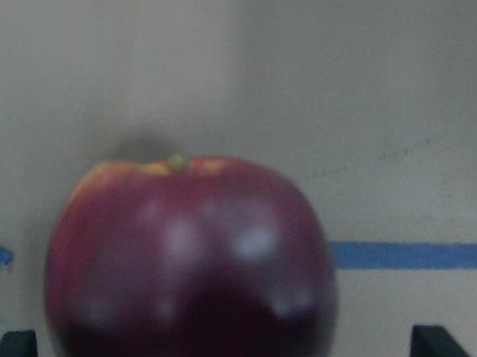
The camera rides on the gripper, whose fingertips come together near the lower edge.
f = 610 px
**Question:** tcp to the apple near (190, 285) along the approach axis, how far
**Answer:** 1.3 centimetres

